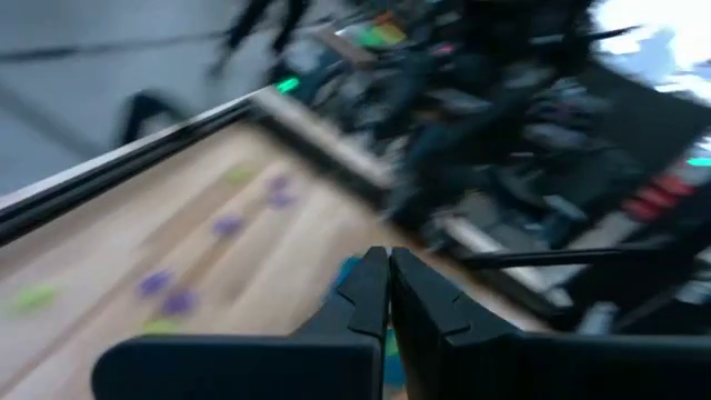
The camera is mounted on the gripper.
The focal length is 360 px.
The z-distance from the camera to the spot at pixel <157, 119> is 493 millimetres.
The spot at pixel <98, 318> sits 296 millimetres from the camera.
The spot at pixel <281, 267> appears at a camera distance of 448 millimetres.
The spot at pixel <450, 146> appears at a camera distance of 258 millimetres.
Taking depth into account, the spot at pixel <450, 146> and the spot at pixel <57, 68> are 2325 millimetres apart.
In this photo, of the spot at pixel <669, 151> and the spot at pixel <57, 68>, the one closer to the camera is the spot at pixel <57, 68>.
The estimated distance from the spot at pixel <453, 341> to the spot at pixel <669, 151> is 3695 millimetres.
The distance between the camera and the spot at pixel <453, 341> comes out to 57 millimetres.
